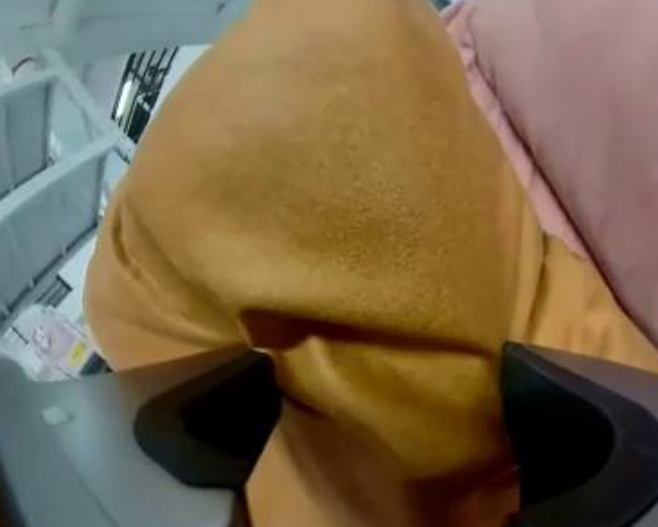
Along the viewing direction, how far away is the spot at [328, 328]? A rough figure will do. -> It's 77mm away.
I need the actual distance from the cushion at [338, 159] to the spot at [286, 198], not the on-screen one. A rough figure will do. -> About 17mm.
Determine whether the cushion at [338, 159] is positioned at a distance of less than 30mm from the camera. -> No.
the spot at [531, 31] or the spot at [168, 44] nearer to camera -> The spot at [531, 31] sits closer.
